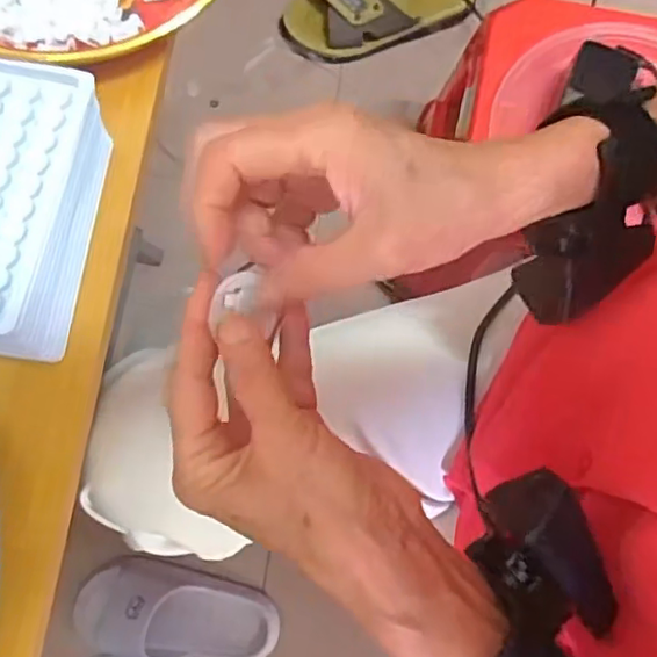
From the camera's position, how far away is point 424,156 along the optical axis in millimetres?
261

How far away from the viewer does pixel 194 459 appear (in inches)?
10.17

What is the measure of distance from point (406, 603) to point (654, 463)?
110 millimetres

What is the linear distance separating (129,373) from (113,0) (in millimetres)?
222

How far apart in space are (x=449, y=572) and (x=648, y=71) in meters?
0.565

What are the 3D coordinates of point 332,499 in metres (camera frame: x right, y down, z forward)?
(0.001, 0.057, 0.238)

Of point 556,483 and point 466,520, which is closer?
point 556,483

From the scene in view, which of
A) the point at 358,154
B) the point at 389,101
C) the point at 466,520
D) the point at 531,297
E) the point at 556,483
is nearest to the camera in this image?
the point at 358,154

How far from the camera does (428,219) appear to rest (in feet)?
0.845

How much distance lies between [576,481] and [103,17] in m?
0.364

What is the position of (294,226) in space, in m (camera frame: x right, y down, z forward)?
(-0.015, -0.044, 0.304)

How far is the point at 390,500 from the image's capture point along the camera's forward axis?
255 mm

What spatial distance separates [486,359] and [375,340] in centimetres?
7.2

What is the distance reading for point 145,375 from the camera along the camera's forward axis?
15.90 inches

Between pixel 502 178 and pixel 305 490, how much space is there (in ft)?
0.452

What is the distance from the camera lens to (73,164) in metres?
0.334

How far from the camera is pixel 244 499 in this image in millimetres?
249

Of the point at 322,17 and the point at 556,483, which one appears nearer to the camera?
the point at 556,483

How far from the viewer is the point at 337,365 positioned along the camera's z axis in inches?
15.09

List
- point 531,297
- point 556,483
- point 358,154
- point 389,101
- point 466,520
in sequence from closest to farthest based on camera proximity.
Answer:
1. point 358,154
2. point 556,483
3. point 531,297
4. point 466,520
5. point 389,101

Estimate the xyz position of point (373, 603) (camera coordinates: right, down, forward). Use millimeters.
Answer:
(15, 91, 238)

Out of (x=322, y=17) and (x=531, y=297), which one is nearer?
(x=531, y=297)

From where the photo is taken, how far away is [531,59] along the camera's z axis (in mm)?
669
